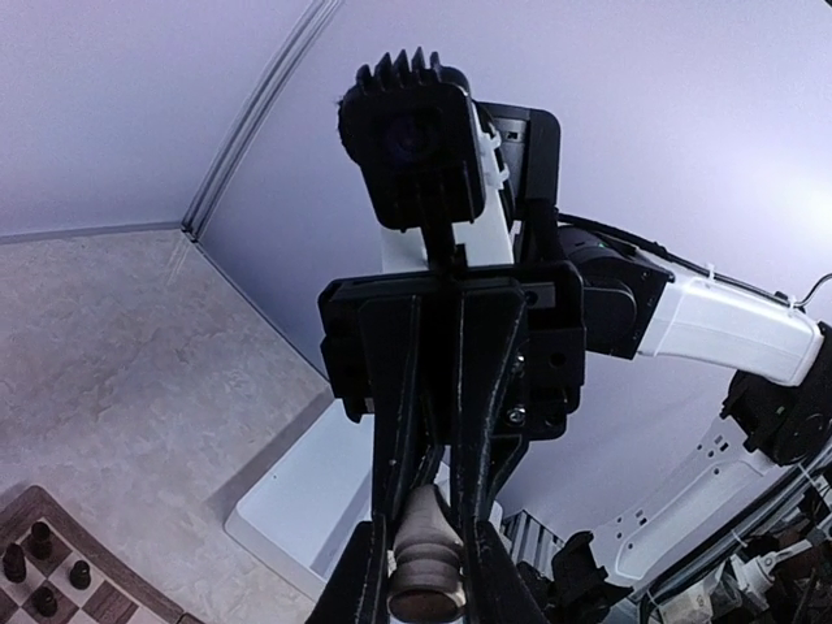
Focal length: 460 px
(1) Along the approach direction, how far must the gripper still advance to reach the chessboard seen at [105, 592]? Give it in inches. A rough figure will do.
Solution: About 2 inches
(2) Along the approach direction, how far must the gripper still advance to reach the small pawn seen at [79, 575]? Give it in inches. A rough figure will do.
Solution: About 2 inches
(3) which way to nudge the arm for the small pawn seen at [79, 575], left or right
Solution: Left
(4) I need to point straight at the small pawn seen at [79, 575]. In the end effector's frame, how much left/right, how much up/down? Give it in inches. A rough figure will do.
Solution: Left by 8 inches and down by 6 inches
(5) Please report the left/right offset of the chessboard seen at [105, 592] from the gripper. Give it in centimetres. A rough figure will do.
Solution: Left by 21 centimetres
